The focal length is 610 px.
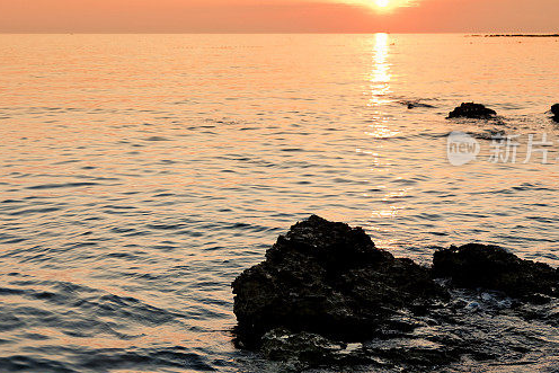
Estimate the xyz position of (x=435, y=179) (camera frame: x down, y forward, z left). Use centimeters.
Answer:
(-28, 2391, -595)

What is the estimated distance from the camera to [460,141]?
33.0 meters

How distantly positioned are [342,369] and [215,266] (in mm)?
5495

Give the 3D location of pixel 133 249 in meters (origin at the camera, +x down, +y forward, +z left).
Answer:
(1.55, 15.09, 3.60)

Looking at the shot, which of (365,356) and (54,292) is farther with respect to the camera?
(54,292)

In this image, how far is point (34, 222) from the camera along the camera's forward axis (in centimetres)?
1718

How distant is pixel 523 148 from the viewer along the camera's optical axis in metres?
30.8

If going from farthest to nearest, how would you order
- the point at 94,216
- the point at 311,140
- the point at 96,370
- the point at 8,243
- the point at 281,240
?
the point at 311,140, the point at 94,216, the point at 8,243, the point at 281,240, the point at 96,370

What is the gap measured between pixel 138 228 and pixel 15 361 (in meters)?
7.71

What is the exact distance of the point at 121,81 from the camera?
7240cm

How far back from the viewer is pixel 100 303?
38.6 ft

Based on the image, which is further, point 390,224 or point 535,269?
point 390,224

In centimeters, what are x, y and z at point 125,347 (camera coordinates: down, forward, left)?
(261, 1005, 251)

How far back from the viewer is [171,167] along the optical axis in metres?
25.8

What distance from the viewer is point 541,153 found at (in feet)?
95.8

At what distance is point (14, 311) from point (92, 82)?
6254cm

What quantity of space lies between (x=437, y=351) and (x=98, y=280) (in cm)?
704

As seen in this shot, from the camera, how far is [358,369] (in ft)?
30.3

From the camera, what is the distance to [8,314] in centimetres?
1109

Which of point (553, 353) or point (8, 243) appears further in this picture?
point (8, 243)

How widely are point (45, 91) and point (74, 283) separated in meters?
49.0

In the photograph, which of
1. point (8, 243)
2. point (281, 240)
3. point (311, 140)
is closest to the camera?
point (281, 240)

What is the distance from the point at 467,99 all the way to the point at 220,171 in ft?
121
